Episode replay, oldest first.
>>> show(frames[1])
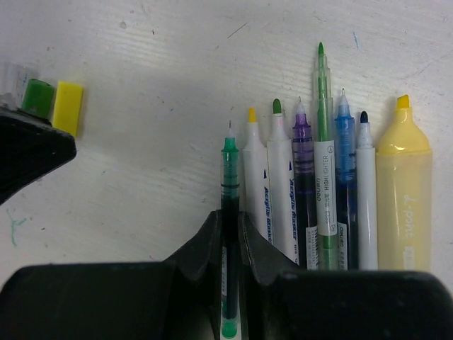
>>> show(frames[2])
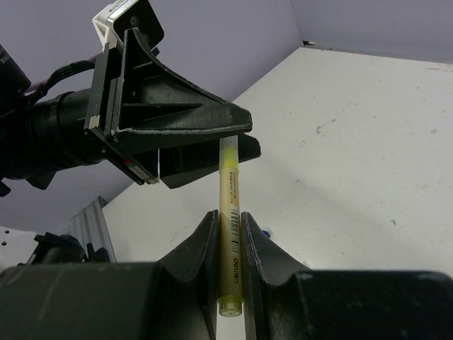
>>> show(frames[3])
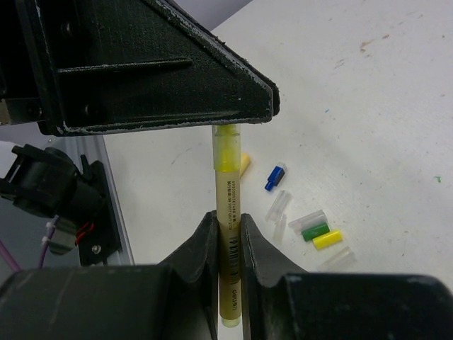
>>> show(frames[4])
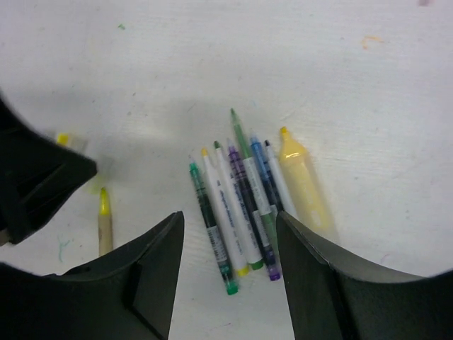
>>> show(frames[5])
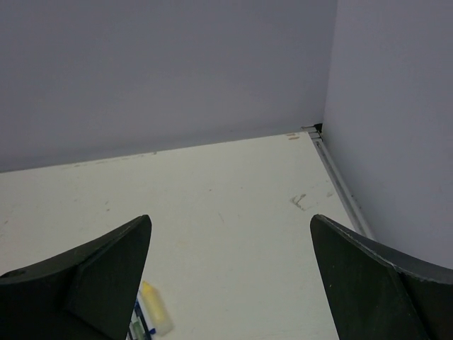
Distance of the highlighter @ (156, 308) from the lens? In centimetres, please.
46.6 cm from the camera.
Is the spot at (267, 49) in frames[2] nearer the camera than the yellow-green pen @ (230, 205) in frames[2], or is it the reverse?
It looks like the yellow-green pen @ (230, 205) in frames[2] is nearer.
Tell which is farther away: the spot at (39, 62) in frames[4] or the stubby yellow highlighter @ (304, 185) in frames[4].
The more distant is the spot at (39, 62) in frames[4].
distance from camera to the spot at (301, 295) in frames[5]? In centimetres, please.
Its depth is about 46.6 cm.
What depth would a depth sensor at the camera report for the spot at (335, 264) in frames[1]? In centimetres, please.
It's 14.5 cm away.
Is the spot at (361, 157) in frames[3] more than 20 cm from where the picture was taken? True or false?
True
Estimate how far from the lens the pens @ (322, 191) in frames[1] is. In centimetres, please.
It's about 13.9 cm away.
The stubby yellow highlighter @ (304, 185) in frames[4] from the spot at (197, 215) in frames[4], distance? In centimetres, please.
Around 9.6 cm.
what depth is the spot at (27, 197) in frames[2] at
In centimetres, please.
Estimated at 63.6 cm.
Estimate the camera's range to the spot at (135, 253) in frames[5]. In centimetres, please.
Roughly 12.5 cm.
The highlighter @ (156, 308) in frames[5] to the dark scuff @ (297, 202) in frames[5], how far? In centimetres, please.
About 35.2 cm apart.
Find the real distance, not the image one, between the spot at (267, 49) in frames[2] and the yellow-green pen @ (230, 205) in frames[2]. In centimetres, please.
I'd say 75.3 cm.
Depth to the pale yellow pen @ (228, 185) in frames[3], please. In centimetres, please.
Its depth is about 12.1 cm.
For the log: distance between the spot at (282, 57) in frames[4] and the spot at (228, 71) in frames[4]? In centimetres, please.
4.7 cm or so.
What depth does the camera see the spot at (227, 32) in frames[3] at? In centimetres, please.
About 57.4 cm.
